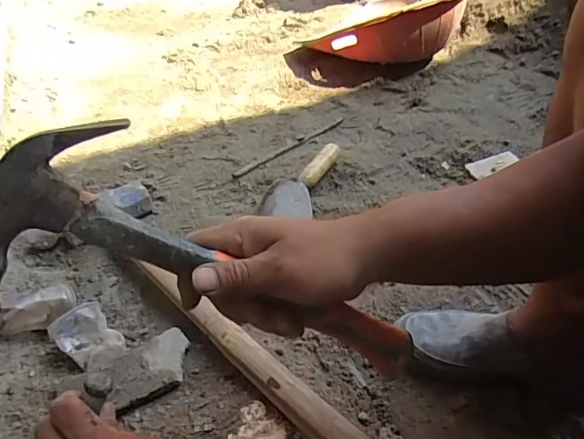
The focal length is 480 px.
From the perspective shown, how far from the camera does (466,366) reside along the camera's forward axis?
1.997ft

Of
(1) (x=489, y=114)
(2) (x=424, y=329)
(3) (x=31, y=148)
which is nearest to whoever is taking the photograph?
(3) (x=31, y=148)

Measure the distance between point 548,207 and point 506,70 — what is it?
1.025 meters

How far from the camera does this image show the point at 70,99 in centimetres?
119.5

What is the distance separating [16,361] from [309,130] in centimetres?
70.1

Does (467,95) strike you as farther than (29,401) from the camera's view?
Yes

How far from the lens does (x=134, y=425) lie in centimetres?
54.2

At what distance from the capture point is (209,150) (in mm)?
1010

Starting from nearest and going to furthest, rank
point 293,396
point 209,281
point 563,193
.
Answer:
point 209,281 → point 563,193 → point 293,396

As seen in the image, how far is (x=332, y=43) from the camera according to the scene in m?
1.214

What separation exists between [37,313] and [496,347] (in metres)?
0.606

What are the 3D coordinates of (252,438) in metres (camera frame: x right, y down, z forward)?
(-0.042, 0.233, 0.502)

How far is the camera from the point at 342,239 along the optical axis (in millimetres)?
320

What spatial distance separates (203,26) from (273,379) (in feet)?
4.398

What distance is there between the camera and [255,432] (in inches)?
19.99

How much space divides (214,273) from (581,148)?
27.3 centimetres

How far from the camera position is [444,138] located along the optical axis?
1.039 meters

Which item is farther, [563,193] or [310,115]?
[310,115]

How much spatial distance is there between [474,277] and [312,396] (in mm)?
224

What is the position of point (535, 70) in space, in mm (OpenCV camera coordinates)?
(595, -361, 1222)

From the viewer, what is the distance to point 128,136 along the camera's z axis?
40.88 inches

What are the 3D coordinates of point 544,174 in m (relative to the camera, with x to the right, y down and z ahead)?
(0.180, -0.031, 0.351)

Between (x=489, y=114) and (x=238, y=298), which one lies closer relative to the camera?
(x=238, y=298)
